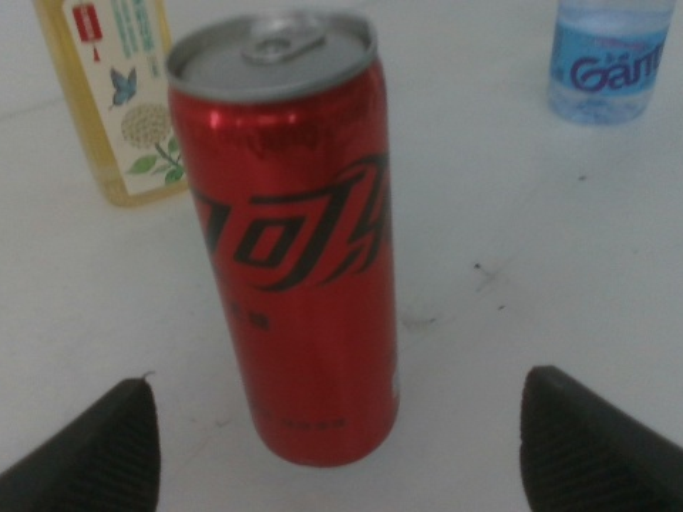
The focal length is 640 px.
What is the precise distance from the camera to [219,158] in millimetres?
155

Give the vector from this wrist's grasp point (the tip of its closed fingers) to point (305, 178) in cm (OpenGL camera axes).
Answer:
(-0.9, 4.8, -3.8)

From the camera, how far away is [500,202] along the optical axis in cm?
35.3

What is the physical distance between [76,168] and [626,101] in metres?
0.349

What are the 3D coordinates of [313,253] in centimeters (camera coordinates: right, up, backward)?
(-0.7, 0.1, -17.1)

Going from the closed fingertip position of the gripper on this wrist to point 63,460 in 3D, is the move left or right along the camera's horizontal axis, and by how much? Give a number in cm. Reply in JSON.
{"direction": "left", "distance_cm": 3.7}

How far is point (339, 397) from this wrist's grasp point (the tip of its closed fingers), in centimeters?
9.0

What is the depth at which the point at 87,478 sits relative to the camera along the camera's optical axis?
87 mm

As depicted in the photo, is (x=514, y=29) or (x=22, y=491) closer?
(x=22, y=491)

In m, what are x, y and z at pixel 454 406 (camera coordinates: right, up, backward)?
(0.044, -0.058, -0.252)

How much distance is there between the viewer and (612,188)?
0.358 metres

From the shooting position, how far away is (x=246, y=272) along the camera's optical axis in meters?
0.176

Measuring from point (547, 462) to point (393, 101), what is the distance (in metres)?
0.381

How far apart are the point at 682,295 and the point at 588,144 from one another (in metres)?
0.138

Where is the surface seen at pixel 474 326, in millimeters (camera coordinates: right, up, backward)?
(58, -31, -283)

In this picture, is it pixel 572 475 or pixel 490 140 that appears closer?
pixel 572 475

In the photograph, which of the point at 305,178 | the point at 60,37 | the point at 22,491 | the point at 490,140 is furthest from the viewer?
the point at 490,140

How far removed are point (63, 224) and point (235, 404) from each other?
0.591ft

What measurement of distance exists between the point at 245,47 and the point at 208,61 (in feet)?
0.038

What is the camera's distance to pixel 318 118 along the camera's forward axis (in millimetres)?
150

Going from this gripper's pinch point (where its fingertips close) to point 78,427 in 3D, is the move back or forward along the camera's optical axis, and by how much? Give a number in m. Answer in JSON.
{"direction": "back", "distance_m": 0.025}

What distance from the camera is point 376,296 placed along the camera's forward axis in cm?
19.7

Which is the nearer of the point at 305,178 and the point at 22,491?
the point at 22,491

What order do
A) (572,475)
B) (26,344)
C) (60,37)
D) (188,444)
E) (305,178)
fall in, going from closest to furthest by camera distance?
1. (572,475)
2. (305,178)
3. (188,444)
4. (26,344)
5. (60,37)

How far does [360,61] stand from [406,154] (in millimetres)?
227

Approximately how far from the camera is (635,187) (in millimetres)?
357

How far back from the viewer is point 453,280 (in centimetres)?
30.6
